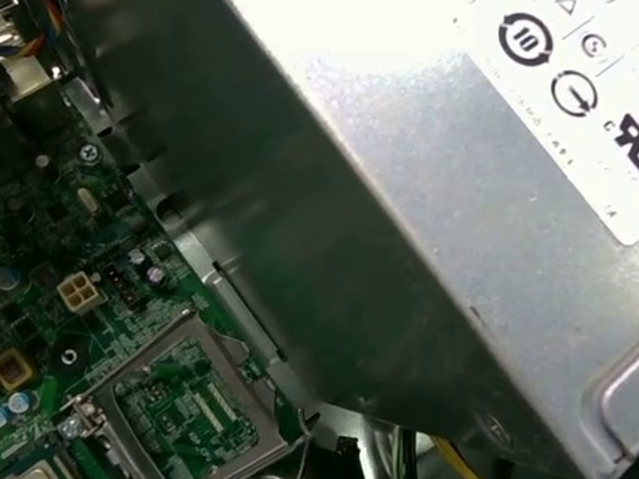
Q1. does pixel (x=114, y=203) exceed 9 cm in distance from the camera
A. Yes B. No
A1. A

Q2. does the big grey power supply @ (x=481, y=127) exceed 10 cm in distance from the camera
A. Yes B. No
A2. B

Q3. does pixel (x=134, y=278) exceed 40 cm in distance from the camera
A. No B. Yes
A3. A

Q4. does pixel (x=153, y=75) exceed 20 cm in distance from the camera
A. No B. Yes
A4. A

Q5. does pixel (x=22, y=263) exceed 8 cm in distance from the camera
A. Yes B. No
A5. A

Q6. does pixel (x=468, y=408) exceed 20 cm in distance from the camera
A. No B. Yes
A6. A

